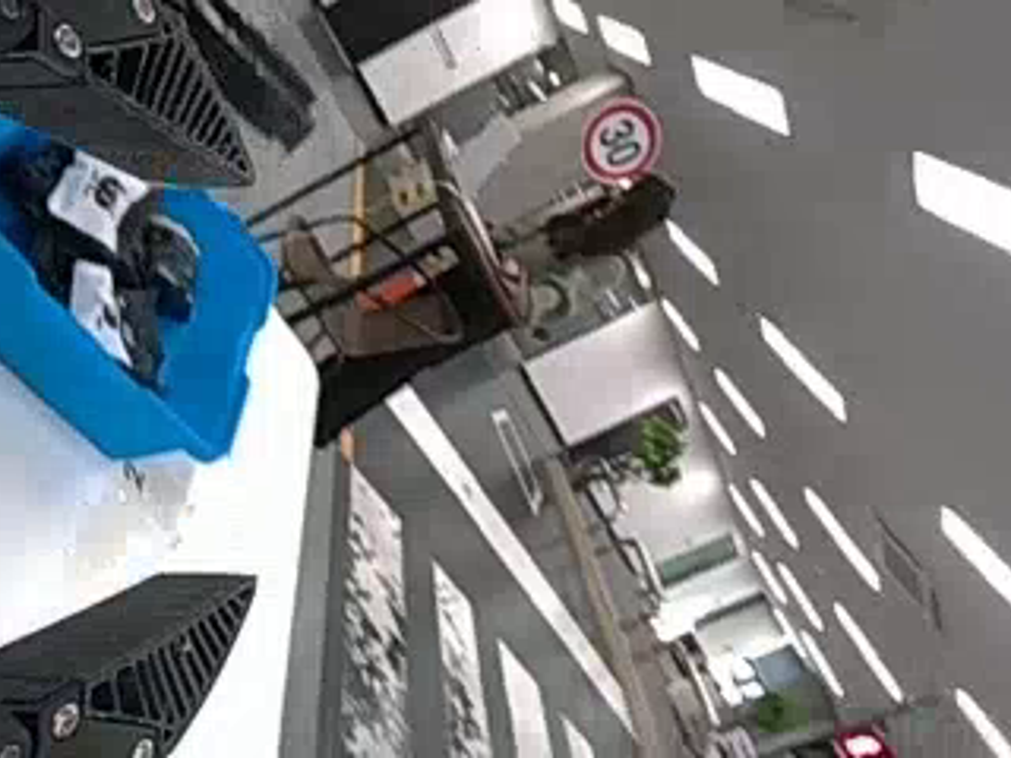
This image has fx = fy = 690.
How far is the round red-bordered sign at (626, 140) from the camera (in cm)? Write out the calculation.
Real span ~ 39.7 cm
Opposite edges: (586, 140), (661, 140)
Apparent span = 661 - 586 = 75 px
Depth = focal length * real span / apparent span = 690 * 39.7 / 75 = 365.2 cm
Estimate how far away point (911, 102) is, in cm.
273.4
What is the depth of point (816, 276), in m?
4.190
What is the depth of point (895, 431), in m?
4.123
